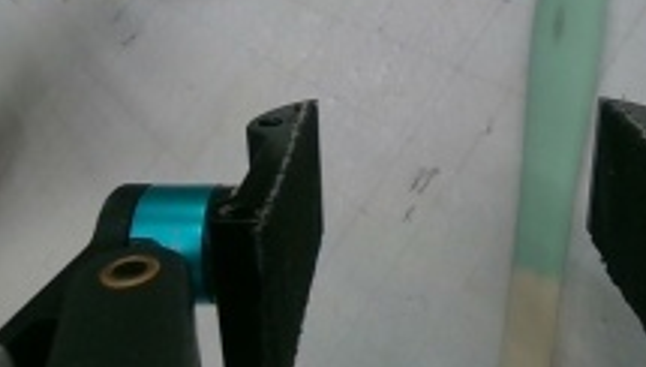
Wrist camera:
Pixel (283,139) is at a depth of 3.7 inches.
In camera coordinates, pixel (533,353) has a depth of 5.3 inches.
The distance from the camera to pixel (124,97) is 11.2 inches.
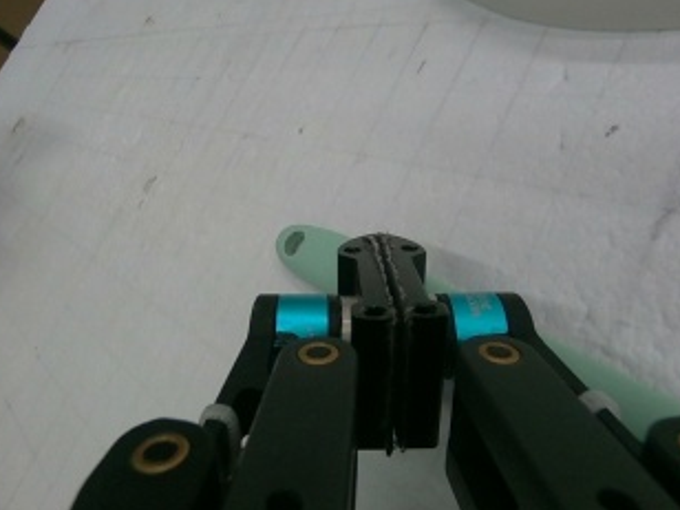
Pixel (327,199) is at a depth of 5.6 inches.
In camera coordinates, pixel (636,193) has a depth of 3.8 inches.
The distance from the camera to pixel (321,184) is 5.8 inches.
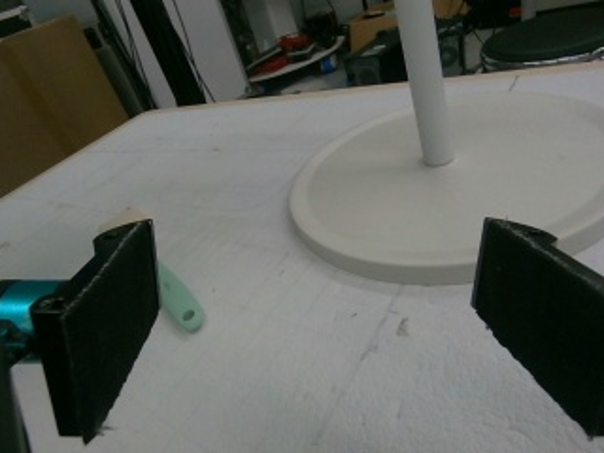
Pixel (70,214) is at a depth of 17.3 inches.
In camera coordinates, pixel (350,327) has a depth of 7.9 inches.
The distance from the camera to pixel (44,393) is 8.8 inches.
